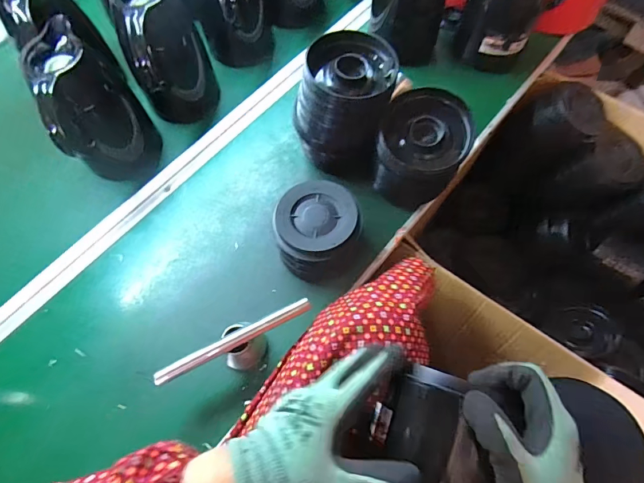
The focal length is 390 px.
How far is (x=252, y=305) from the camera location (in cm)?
56.7

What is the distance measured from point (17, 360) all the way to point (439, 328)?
0.620 m

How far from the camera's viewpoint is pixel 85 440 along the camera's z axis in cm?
49.7

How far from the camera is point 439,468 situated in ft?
1.088

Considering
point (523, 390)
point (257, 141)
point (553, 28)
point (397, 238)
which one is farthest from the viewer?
point (553, 28)

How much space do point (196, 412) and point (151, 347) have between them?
11.2cm

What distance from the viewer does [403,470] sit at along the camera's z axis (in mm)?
295

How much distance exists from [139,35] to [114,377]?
0.464 m

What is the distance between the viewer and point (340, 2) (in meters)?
0.789

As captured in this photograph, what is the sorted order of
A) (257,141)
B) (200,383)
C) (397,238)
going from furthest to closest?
1. (257,141)
2. (397,238)
3. (200,383)

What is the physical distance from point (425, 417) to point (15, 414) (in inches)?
20.55

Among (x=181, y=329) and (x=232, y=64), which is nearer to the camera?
(x=181, y=329)

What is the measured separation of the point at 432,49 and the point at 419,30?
4.7cm

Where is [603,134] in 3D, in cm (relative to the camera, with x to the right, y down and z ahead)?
(52.7, -20.0, 73.3)

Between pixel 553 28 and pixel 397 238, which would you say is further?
pixel 553 28

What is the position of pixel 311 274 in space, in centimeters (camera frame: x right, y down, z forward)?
(-1.5, 5.0, 58.2)

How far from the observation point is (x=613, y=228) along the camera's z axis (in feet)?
2.462

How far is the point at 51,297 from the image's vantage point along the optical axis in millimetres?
575

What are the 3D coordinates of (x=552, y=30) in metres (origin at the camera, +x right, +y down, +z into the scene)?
(0.449, -0.413, 0.764)

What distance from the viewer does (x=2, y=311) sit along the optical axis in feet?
1.820

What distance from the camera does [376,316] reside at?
445 mm

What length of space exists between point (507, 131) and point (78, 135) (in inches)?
31.83

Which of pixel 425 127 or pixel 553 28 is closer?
pixel 425 127
